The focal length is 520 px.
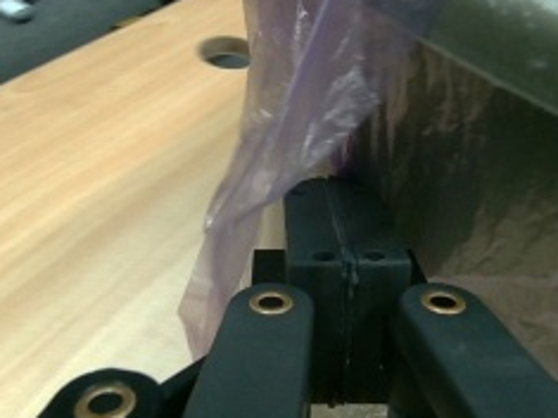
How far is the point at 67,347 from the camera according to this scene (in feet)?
0.748

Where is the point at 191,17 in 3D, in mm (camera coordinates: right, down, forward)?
(-75, -164, 445)

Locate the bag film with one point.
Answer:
(295, 110)

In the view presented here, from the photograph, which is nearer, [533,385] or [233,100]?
[533,385]

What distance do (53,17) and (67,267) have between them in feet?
5.390

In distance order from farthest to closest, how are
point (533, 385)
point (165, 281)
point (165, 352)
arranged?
point (165, 281)
point (165, 352)
point (533, 385)

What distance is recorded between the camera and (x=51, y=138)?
1.054 feet

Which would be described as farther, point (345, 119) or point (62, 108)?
point (62, 108)

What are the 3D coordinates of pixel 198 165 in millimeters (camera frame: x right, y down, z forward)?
(-49, -27, 319)

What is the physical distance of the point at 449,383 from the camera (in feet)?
0.198

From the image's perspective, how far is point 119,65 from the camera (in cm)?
38.3

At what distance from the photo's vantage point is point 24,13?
62.91 inches

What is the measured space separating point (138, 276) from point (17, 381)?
0.070 metres

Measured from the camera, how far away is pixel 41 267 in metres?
0.256

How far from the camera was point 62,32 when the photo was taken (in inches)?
62.90

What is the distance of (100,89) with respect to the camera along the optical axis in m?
0.361

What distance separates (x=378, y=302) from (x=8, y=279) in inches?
8.72
